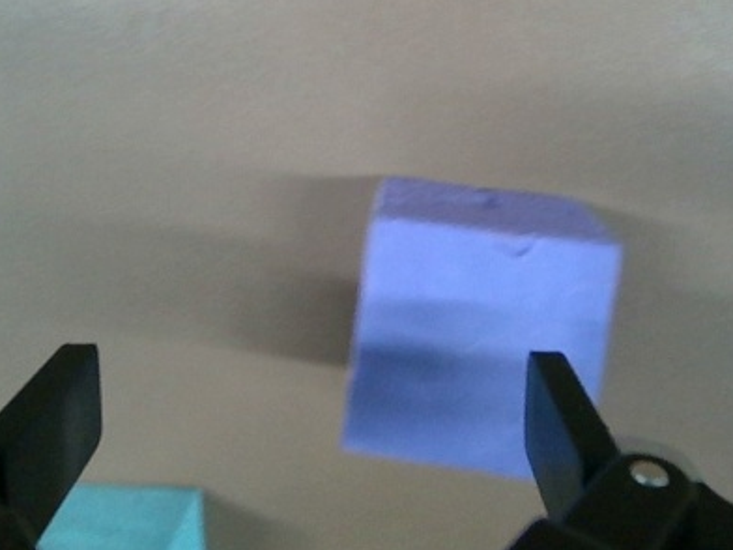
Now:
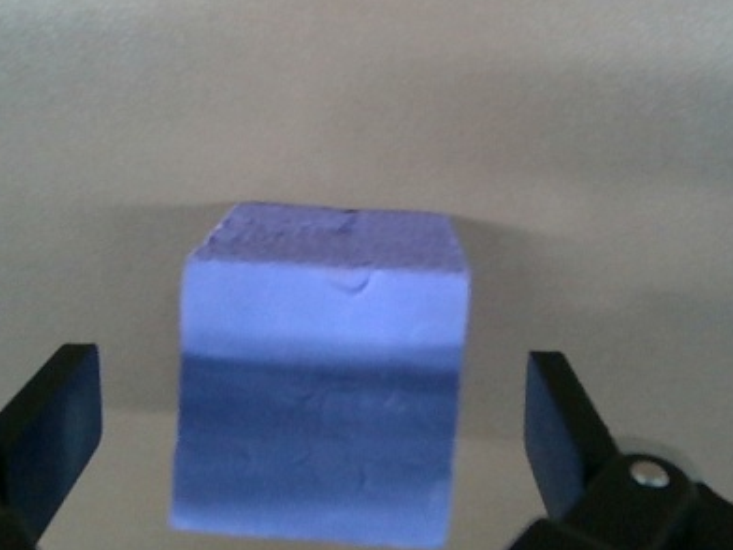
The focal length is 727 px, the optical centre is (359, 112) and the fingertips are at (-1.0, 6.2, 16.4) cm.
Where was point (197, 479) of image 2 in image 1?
[367, 413]
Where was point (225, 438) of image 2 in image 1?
[393, 378]
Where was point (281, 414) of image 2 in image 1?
[444, 360]
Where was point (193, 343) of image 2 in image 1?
[375, 291]
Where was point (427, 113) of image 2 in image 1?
[561, 107]
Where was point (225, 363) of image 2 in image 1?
[399, 311]
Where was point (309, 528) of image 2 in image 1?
[462, 459]
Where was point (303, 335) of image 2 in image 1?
[469, 292]
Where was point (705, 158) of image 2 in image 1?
out of view
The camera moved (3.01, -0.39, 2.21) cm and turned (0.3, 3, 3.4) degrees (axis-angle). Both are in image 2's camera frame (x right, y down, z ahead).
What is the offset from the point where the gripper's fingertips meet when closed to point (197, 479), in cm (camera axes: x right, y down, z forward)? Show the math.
In image 1: (367, 413)
Lens distortion: small
With the camera's turn undone = (367, 413) rotated by (-0.3, -3, -3.4) degrees = (347, 418)
Parallax in x = 347 - 197 = 150 px
Pixels from centre = 347 - 359 = -12 px
Depth = (focal length * move right - pixels from centre * move ahead) / parallax = (727 * 3.01 - (-12) * 2.21) / 150 = (2188.27 - (-26.52)) / 150 = 2214.79 / 150 = 14.8 cm
Right of the camera = (x - centre x) * depth / focal length = (197 - 359) * 14.8 / 727 = -3.3 cm
Down from the camera = (y - centre y) * depth / focal length = (479 - 112) * 14.8 / 727 = 7.5 cm
From the fingertips = (right, down, depth) - fingertips = (-3.3, 7.5, 14.8) - (-1.0, 6.2, 16.4) = (-2.3, 1.3, -1.6) cm
Would the fingertips close on that exact spot? maybe
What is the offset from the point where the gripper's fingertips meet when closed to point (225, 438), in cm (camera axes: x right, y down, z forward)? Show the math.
In image 1: (393, 378)
Lens distortion: small
With the camera's turn undone = (393, 378) rotated by (-0.3, -3, -3.4) degrees = (371, 381)
Parallax in x = 371 - 225 = 146 px
Pixels from centre = 371 - 359 = 12 px
Depth = (focal length * move right - pixels from centre * move ahead) / parallax = (727 * 3.01 - 12 * 2.21) / 146 = (2188.27 - 26.52) / 146 = 2161.75 / 146 = 14.8 cm
Right of the camera = (x - centre x) * depth / focal length = (225 - 359) * 14.8 / 727 = -2.7 cm
Down from the camera = (y - centre y) * depth / focal length = (438 - 112) * 14.8 / 727 = 6.6 cm
From the fingertips = (right, down, depth) - fingertips = (-2.7, 6.6, 14.8) - (-1.0, 6.2, 16.4) = (-1.7, 0.4, -1.6) cm
Would the fingertips close on that exact spot? yes
